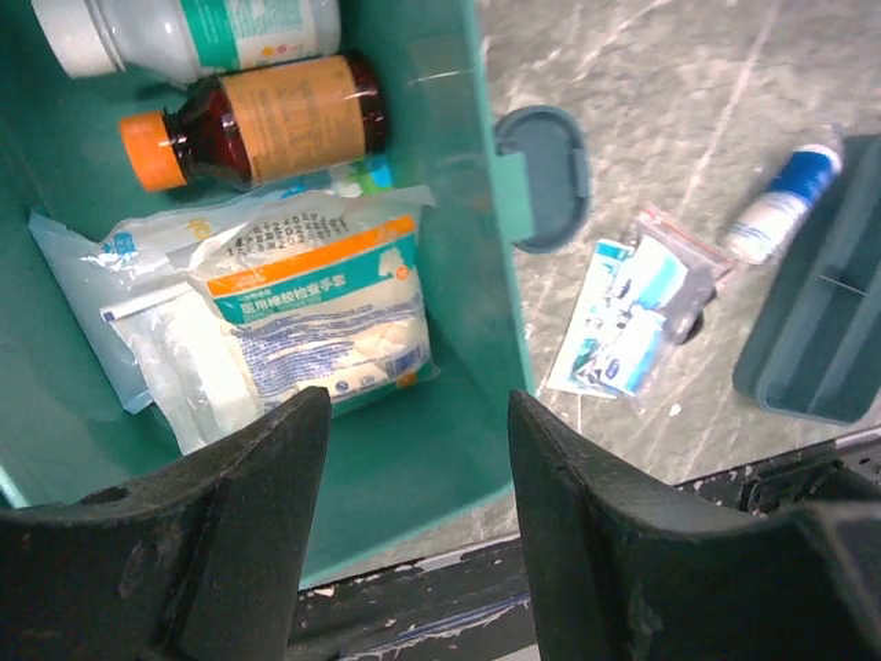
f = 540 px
Is the white bottle seen at x=182, y=40 closer to the image's left edge than to its right edge? Answer: Yes
Suppose a check flags an error unless the white bottle seen at x=182, y=40 sits left of the gripper from the camera's view. Would the check pass? Answer: Yes
